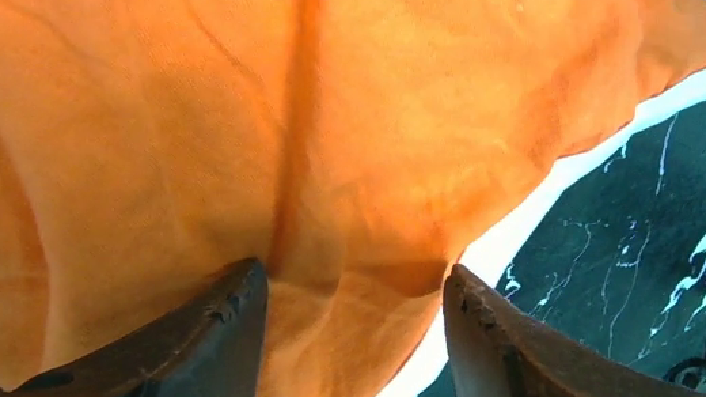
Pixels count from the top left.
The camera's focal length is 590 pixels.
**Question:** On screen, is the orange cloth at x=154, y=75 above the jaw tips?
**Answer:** yes

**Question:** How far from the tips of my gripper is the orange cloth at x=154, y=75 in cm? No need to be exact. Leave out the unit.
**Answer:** 7

